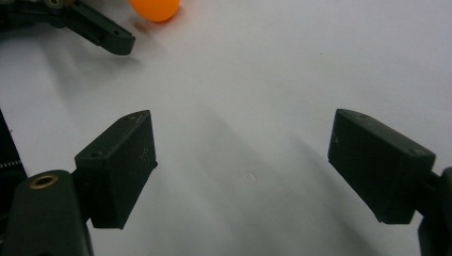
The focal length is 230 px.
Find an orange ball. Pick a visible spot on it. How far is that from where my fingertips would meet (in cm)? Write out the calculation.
Where the fingertips would meet: at (243, 141), depth ≈ 11.2 cm
Orange ball: at (155, 13), depth ≈ 17.1 cm
Ahead = object depth - fingertip depth = 17.1 - 11.2 = 5.9 cm
Right of the fingertips ≈ -6.1 cm
Down from the fingertips ≈ -9.1 cm
Total distance = √(ahead² + right² + down²) = √(5.9² + (-6.1)² + (-9.1)²) = 12.4 cm
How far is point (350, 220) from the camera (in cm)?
10.2
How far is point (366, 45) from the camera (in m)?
0.141
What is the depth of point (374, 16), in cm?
15.0
